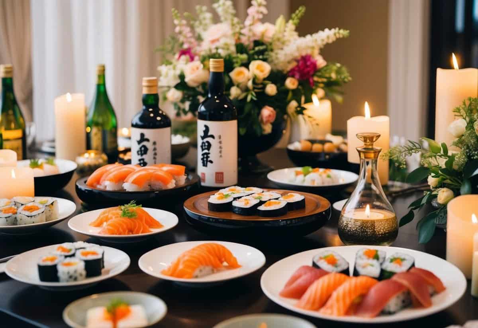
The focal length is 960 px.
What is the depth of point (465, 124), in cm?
158.2
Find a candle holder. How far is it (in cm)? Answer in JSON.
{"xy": [367, 203], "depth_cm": 156.6}
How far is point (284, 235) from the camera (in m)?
1.579
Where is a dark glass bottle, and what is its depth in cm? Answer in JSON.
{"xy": [217, 133], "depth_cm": 190.7}
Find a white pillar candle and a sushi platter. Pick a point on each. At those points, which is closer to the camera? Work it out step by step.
White pillar candle: pixel (370, 127), depth ≈ 195.7 cm
Sushi platter: pixel (366, 283), depth ≈ 130.6 cm
Comparison: 130.6 < 195.7
Closer to the camera: sushi platter
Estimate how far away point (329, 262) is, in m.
1.387
